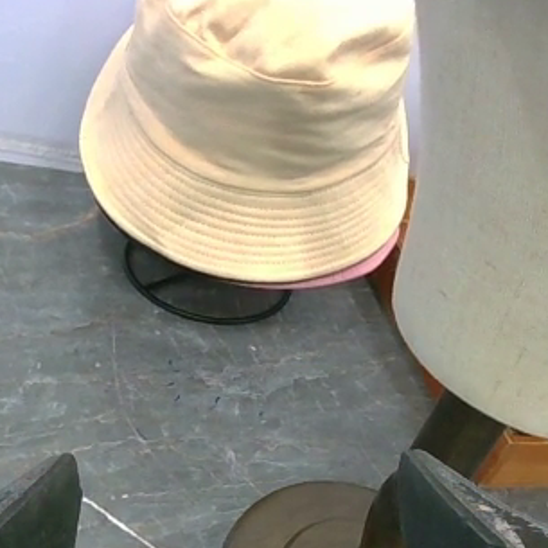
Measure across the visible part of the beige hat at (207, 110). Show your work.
Physical span ~ 22.8 cm
Edges: (86, 105), (404, 119)
Span in pixels = sqrt((404 - 86)**2 + (119 - 105)**2) = 318 px
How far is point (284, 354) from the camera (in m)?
0.537
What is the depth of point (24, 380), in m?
0.463
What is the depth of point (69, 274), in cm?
55.0
